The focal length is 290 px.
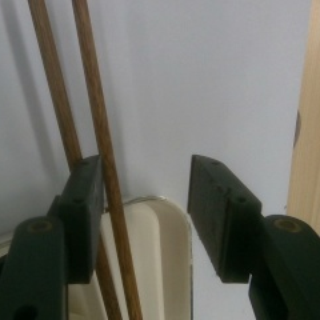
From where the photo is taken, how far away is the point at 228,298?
22.0cm

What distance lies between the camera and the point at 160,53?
133 millimetres

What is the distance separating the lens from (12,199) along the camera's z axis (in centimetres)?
11.1

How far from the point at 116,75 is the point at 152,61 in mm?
19

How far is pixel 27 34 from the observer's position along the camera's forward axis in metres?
0.099

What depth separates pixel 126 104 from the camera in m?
0.130

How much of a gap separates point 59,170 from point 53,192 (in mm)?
10

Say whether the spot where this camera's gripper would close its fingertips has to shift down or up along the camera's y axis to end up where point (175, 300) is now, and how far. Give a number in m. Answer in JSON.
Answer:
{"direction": "down", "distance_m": 0.072}

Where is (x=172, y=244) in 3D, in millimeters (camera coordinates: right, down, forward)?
(6, 44, 152)

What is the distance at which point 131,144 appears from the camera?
5.40 inches

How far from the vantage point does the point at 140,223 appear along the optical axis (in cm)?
14.8

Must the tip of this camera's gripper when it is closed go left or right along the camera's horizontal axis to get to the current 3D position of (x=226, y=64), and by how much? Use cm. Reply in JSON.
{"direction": "right", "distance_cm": 4.1}

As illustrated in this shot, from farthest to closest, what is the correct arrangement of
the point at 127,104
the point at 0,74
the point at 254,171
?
the point at 254,171, the point at 127,104, the point at 0,74

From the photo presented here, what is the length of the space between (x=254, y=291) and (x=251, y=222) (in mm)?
16

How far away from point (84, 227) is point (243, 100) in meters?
0.134

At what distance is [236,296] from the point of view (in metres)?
0.226

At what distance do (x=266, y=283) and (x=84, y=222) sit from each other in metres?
0.044

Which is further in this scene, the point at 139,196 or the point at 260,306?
the point at 139,196

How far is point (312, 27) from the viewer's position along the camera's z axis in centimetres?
22.4

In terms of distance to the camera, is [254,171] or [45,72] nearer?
[45,72]

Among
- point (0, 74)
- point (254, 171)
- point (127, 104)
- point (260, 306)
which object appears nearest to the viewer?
point (260, 306)

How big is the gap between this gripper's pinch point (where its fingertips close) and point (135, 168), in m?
0.030

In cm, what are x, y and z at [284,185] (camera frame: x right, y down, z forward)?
(8.8, 1.9, 22.1)

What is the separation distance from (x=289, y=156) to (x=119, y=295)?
0.481 feet

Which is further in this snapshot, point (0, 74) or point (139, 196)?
point (139, 196)

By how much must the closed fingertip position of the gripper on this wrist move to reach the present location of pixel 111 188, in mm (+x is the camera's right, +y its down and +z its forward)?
(-11, 4, -9)

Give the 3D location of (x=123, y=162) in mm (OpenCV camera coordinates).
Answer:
(-18, 1, 137)
